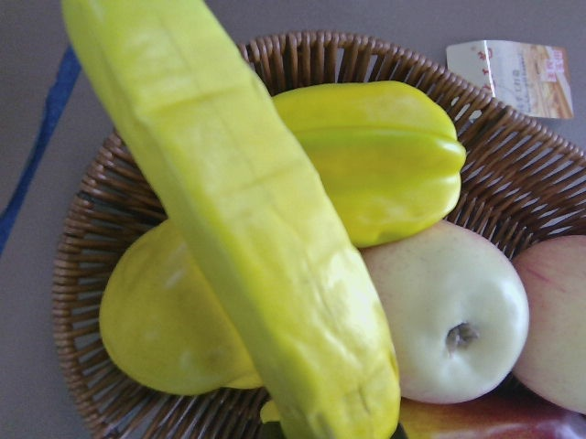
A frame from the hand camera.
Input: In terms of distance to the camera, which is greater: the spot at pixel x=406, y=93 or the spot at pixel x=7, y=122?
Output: the spot at pixel x=7, y=122
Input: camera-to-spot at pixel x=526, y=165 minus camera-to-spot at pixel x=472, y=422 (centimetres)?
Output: 2.8 cm
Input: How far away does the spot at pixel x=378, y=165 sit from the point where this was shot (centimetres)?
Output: 16.0 cm
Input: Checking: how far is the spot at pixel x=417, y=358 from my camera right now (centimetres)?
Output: 15.6 cm
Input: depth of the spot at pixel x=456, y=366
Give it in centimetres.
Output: 15.8 cm
